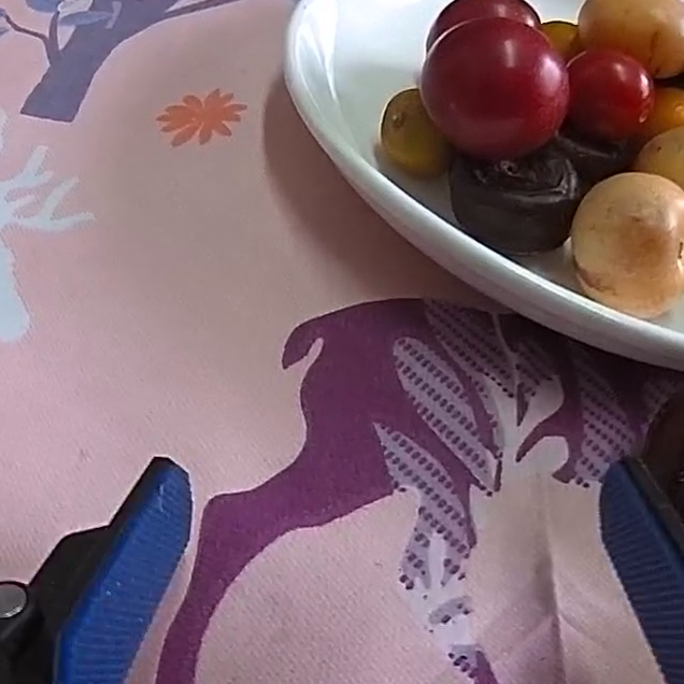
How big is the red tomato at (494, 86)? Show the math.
Actual span ~ 4.0 cm
Endpoints: (457, 24), (532, 150)
Apparent span = sqrt((532 - 457)**2 + (150 - 24)**2) = 147 px
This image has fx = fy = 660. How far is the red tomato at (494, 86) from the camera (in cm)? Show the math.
Distance = focal length * actual span / apparent span = 660 * 4.0 / 147 = 18.0 cm
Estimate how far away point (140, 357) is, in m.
0.16
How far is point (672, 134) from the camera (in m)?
0.19
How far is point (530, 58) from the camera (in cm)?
16.6
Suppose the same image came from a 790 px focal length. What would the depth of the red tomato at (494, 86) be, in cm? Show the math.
Distance = focal length * actual span / apparent span = 790 * 4.0 / 147 = 21.5 cm
